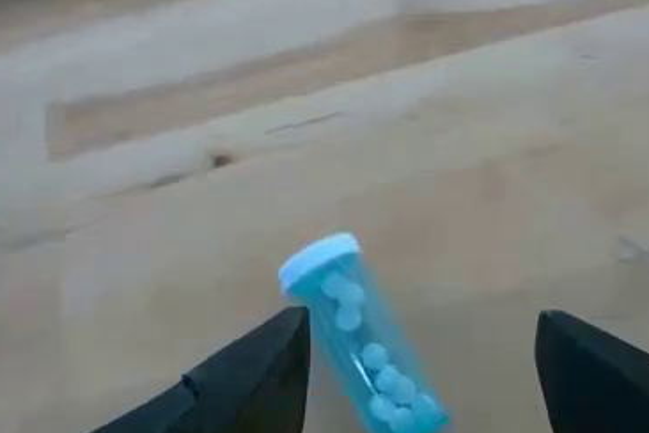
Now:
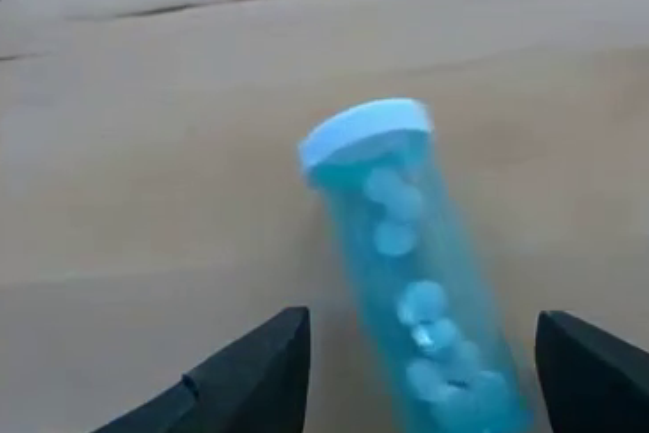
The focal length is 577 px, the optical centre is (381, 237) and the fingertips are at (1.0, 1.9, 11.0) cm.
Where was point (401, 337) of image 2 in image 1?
[363, 382]
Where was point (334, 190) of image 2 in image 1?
[304, 295]
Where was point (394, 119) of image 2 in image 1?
[337, 249]
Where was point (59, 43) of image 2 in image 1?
[93, 217]
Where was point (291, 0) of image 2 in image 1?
[253, 161]
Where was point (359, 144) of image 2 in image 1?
[316, 267]
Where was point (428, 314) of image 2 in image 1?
[376, 364]
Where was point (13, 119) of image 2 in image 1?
[72, 276]
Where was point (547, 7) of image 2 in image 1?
[429, 141]
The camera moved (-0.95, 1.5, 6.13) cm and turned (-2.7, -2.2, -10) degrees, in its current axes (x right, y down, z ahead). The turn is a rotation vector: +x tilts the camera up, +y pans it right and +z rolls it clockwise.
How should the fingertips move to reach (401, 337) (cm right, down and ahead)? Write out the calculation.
Same point in image 1: (363, 382)
Lens distortion: small
With the camera's turn undone = (363, 382) rotated by (2.7, 2.2, 10) degrees = (363, 350)
Disparity in x = 363 - 401 = -38 px
Pixels from centre = 363 - 381 = -18 px
Depth = (focal length * move right - pixels from centre * move ahead) / disparity = (577 * (-0.95) - (-18) * 6.13) / (-38) = (-548.15 - (-110.34)) / (-38) = -437.81 / (-38) = 11.5 cm
Right of the camera = (x - centre x) * depth / focal length = (401 - 381) * 11.5 / 577 = 0.4 cm
Down from the camera = (y - centre y) * depth / focal length = (337 - 237) * 11.5 / 577 = 2.0 cm
Offset = (right, down, depth) - fingertips = (0.4, 2.0, 11.5) - (1.0, 1.9, 11.0) = (-0.6, 0.1, 0.5) cm
Between the fingers? yes
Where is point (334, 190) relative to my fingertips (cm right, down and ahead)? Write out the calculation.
Same point in image 1: (304, 295)
Lens distortion: small
With the camera's turn undone = (304, 295) rotated by (2.7, 2.2, 10) degrees = (320, 255)
Disparity in y = 255 - 190 = 65 px
Pixels from centre = 255 - 237 = 18 px
Depth = (focal length * move down - pixels from centre * move ahead) / disparity = (577 * 1.5 - 18 * 6.13) / 65 = (865.5 - 110.34) / 65 = 755.16 / 65 = 11.6 cm
Right of the camera = (x - centre x) * depth / focal length = (334 - 381) * 11.6 / 577 = -0.9 cm
Down from the camera = (y - centre y) * depth / focal length = (190 - 237) * 11.6 / 577 = -0.9 cm
Offset = (right, down, depth) - fingertips = (-0.9, -0.9, 11.6) - (1.0, 1.9, 11.0) = (-1.9, -2.8, 0.6) cm
Between the fingers? no
